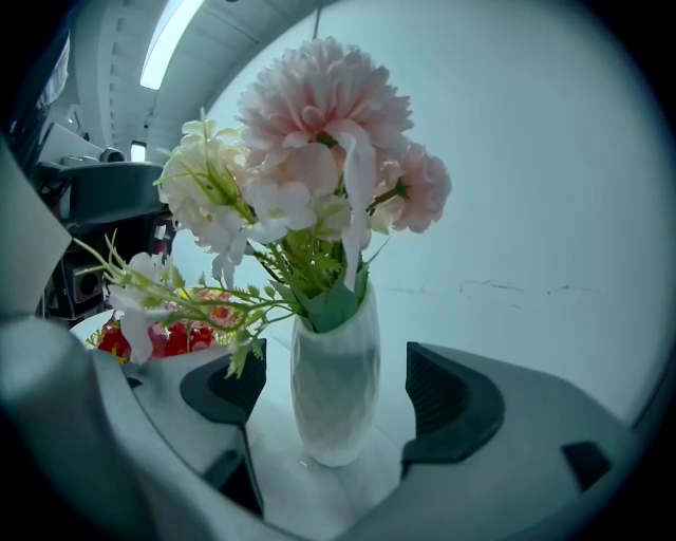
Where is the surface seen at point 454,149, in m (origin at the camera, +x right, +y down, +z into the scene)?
(0.156, -0.160, 0.156)

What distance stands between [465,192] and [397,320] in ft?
0.65

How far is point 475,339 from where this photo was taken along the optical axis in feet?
0.55

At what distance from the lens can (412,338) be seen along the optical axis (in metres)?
0.21

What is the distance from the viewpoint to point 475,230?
159 mm

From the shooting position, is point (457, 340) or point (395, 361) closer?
point (457, 340)

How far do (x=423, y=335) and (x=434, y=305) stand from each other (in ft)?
0.16

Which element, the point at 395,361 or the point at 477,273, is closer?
the point at 477,273

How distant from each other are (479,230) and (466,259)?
0.04 metres

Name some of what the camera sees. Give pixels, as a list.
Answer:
- pink flowers (317, 116)

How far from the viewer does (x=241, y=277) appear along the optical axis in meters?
0.42

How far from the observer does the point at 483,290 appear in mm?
160

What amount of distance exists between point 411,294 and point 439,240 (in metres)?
0.08

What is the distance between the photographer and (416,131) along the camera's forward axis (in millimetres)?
176

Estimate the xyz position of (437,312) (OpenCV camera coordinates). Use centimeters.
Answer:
(13.5, 5.9, 19.2)

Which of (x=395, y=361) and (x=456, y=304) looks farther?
(x=395, y=361)

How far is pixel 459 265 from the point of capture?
0.571 feet

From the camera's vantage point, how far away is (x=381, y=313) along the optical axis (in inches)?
9.16
